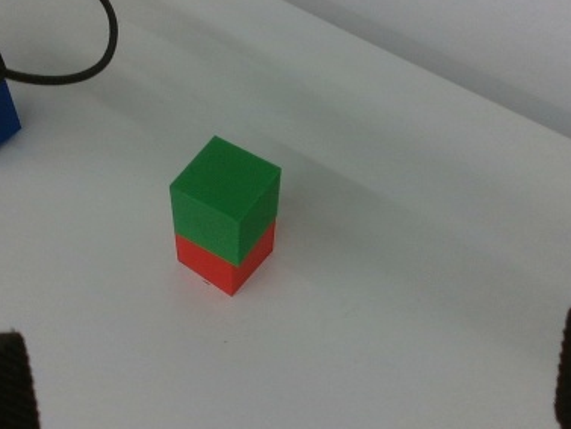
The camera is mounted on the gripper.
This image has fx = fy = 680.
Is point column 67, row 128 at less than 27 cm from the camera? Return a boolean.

False

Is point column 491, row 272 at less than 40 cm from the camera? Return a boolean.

False

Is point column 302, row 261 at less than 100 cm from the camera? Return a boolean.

True

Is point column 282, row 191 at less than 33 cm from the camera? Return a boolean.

False

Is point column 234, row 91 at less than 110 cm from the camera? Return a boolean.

True

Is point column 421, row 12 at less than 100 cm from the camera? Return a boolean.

True

